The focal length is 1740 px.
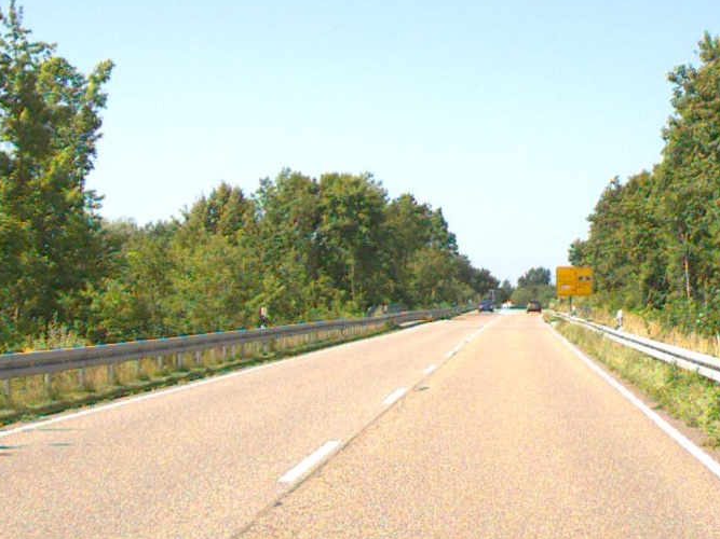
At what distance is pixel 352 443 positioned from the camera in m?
18.8

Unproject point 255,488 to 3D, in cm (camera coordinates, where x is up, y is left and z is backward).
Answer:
(-170, 84, -1432)

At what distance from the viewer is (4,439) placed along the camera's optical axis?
64.4 ft

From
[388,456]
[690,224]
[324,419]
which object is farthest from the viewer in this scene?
[690,224]

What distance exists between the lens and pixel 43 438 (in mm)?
19655

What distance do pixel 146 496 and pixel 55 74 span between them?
44.6 metres

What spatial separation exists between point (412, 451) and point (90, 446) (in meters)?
3.35

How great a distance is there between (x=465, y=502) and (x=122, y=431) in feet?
26.1

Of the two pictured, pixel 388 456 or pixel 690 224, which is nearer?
pixel 388 456

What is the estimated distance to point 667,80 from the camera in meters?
67.5

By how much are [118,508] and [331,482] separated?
2.23 m

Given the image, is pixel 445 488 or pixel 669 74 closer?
pixel 445 488

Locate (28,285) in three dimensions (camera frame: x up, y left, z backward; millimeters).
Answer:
(-413, 8812, -47948)

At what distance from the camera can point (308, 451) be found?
1791 centimetres

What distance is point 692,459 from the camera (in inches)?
668

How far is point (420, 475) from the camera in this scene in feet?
50.4

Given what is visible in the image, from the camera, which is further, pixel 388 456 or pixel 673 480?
pixel 388 456

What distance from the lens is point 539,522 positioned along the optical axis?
12.1 metres

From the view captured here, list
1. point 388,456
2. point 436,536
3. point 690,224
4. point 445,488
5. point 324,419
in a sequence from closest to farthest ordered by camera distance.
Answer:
point 436,536 < point 445,488 < point 388,456 < point 324,419 < point 690,224

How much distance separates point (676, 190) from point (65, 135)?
23045mm

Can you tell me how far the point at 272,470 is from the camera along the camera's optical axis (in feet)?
52.3

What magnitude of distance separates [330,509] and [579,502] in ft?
6.38

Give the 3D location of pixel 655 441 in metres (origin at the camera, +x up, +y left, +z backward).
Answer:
(-1.81, -3.25, -18.94)
